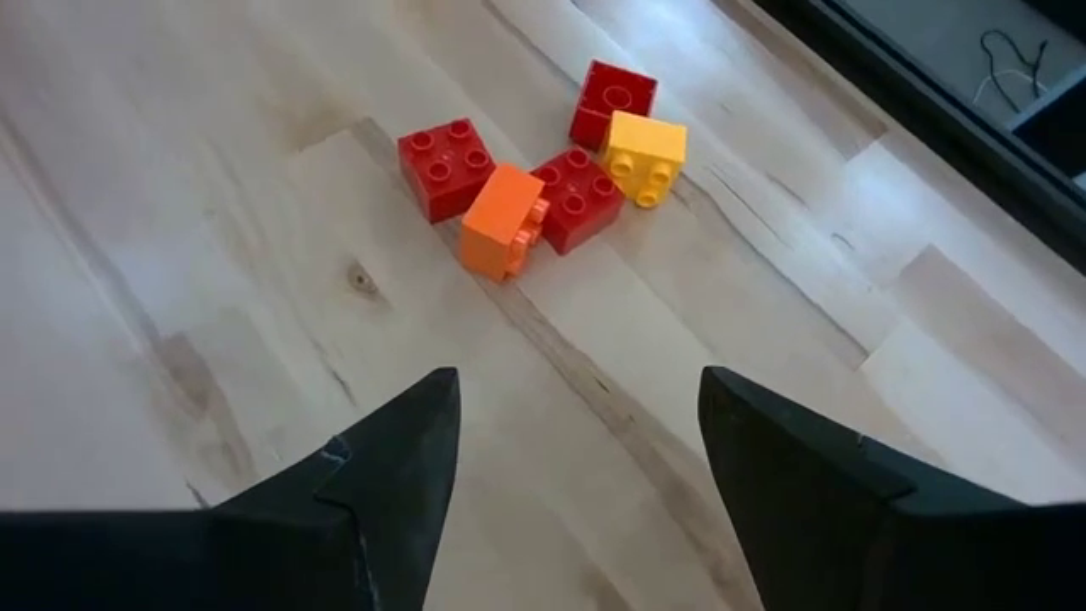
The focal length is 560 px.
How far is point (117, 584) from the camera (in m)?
0.036
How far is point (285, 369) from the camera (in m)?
0.197
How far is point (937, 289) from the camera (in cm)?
25.2
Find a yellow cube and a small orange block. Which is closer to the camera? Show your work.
Yellow cube: at (647, 141), depth ≈ 22.3 cm
Small orange block: at (503, 219), depth ≈ 19.9 cm
Compare the depths: 19.9 < 22.3
Closer to the camera: small orange block
